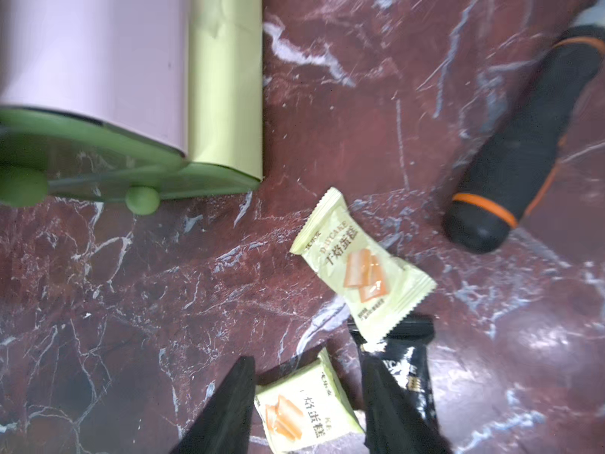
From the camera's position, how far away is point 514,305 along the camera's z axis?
149 mm

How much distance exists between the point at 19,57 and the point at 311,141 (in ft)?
0.52

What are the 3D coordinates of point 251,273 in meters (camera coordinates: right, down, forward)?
(-0.043, 0.037, 0.219)

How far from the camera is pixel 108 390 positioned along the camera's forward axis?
11.05 inches

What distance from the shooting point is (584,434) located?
0.445 ft

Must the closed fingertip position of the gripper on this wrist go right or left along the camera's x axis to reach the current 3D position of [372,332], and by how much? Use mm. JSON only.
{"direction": "right", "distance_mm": 42}

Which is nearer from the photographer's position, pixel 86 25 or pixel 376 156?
pixel 86 25

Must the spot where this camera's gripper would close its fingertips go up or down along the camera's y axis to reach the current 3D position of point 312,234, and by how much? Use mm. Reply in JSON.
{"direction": "up", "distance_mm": 44}

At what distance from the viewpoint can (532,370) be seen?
0.14m

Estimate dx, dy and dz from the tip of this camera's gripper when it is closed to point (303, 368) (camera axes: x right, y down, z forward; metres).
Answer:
(-0.002, 0.048, 0.094)

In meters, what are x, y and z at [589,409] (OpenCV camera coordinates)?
(0.154, 0.091, 0.135)

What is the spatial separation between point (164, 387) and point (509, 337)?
11.33 inches

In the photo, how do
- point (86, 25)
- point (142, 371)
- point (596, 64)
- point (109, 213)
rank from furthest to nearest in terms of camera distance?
point (109, 213)
point (142, 371)
point (596, 64)
point (86, 25)

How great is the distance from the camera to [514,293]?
0.15 meters

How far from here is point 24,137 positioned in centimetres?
9.5

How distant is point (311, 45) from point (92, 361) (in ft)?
1.25

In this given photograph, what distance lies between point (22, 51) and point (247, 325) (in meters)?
0.19

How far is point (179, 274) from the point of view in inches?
9.86

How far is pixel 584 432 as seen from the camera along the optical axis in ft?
0.45

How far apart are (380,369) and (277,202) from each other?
0.15 meters

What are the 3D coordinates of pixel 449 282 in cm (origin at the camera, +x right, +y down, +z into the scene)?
(9.5, 3.3, 16.3)

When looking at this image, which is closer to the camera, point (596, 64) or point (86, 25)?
point (86, 25)

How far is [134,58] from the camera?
105 millimetres

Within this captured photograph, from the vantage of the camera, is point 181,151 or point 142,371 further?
point 142,371

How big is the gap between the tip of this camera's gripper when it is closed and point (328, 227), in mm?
98

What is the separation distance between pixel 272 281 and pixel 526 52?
0.734 feet

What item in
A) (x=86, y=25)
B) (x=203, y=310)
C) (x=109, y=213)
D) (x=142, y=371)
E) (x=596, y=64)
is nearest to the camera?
(x=86, y=25)
